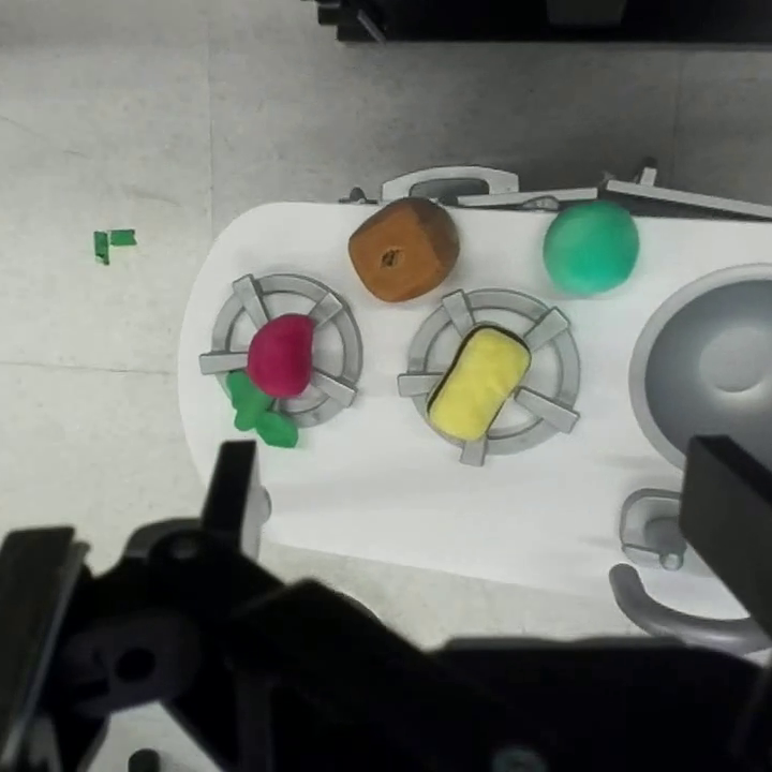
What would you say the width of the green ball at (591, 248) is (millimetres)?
65 millimetres
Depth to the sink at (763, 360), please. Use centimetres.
57.5 centimetres
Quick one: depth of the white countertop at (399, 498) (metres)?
0.672 metres
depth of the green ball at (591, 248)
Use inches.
21.6 inches
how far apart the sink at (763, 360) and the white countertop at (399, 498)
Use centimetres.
29.9 centimetres
